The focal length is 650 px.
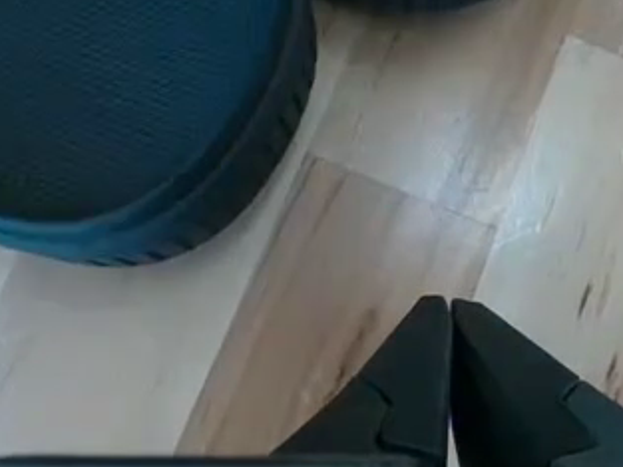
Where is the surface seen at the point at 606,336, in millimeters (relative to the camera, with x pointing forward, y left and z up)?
(129, -62, -22)

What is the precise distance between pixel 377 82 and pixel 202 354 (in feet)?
0.225

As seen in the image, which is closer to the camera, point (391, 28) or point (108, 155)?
point (108, 155)

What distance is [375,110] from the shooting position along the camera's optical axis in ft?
0.463

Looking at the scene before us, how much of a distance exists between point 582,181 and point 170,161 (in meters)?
0.086

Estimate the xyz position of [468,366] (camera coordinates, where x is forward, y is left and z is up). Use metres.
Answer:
(0.083, -0.021, -0.018)

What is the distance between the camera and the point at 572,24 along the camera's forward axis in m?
0.144

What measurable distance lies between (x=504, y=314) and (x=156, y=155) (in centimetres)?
7.5

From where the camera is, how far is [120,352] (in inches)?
5.22

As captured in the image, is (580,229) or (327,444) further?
(580,229)

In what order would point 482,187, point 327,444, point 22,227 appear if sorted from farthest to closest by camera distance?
point 482,187 > point 22,227 > point 327,444

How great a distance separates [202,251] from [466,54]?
2.87 inches

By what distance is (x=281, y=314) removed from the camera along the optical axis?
0.133 m

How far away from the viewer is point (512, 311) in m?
0.131

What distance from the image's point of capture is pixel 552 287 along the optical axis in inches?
5.17

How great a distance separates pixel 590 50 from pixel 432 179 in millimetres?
50

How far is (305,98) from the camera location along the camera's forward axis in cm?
13.2

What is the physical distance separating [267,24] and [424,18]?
4.3 cm

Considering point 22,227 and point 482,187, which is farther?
point 482,187

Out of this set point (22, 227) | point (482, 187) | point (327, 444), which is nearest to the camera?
point (327, 444)

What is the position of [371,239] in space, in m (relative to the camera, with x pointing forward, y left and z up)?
(0.135, -0.013, -0.001)

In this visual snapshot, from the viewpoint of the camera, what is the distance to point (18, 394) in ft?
0.432

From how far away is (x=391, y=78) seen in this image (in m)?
0.143
